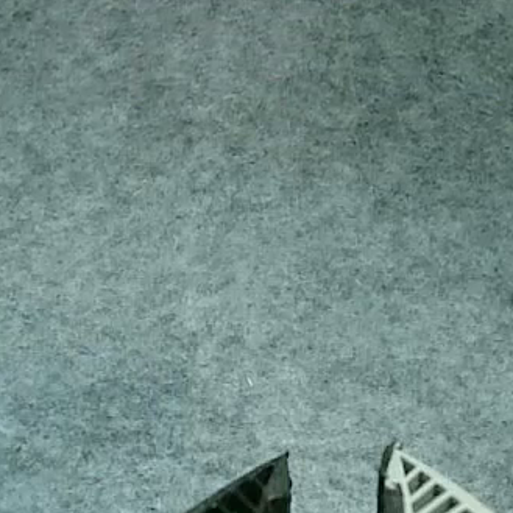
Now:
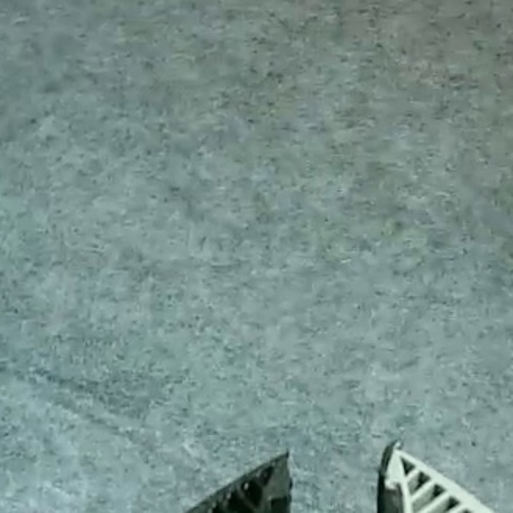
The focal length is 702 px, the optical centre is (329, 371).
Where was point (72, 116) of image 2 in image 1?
out of view
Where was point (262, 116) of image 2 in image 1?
[17, 59]
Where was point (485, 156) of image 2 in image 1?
[270, 45]
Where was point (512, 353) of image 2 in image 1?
[336, 244]
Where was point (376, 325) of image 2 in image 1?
[184, 250]
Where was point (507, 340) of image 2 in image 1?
[329, 232]
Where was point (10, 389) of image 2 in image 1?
out of view
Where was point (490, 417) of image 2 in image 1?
[325, 316]
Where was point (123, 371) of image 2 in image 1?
out of view
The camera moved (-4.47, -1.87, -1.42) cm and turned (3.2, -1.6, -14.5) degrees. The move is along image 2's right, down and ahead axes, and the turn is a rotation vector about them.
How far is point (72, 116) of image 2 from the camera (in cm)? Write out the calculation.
Same point in image 1: out of view, so can't triangulate
Depth: about 24.3 cm
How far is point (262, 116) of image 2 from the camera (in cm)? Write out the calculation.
Same point in image 1: (17, 59)
Lens distortion: small
With the camera's turn undone = (17, 59) rotated by (-3.2, 1.6, 14.5) degrees = (127, 45)
Parallax in x = 127 - 262 = -135 px
Pixels from centre = 127 - 329 = -202 px
Depth = (focal length * move right - pixels from centre * move ahead) / parallax = (702 * (-4.47) - (-202) * (-1.42)) / (-135) = (-3137.94 - 286.84) / (-135) = -3424.78 / (-135) = 25.4 cm
